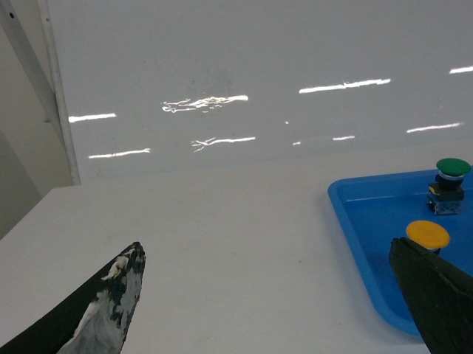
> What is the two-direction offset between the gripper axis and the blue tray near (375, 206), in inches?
right by 8.0 and down by 7.7
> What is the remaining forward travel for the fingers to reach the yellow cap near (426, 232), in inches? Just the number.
6.4
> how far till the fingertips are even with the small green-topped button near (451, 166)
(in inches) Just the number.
10.9
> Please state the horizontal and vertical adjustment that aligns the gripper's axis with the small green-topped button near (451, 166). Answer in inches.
right by 10.9 and down by 4.3
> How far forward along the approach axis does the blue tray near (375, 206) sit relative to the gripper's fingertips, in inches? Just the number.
12.0
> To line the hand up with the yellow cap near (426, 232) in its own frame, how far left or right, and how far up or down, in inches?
right by 7.3 and down by 5.1
